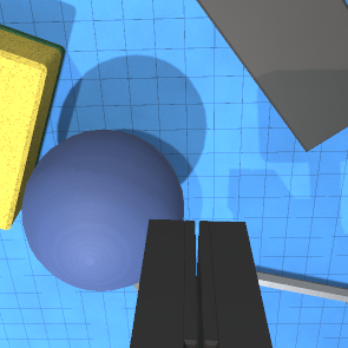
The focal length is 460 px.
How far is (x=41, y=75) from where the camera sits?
187 millimetres

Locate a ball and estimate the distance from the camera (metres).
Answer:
(98,206), 0.178 metres

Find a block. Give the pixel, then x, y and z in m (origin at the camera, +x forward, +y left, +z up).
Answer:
[294,31], at (0.183, -0.049, 0.058)

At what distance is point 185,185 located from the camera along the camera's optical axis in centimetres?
25.0

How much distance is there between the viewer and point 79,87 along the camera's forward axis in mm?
224

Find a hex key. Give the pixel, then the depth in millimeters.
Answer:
(321, 288), 276 millimeters

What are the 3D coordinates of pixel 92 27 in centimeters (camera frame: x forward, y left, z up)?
(20.9, 3.8, 6.8)

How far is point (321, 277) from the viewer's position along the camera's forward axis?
0.280 metres

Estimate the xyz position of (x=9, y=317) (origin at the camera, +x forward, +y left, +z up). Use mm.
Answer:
(305, 109, -94)

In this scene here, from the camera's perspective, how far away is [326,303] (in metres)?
0.290

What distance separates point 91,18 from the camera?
0.207 meters

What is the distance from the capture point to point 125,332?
0.308 metres

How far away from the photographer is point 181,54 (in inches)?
8.44
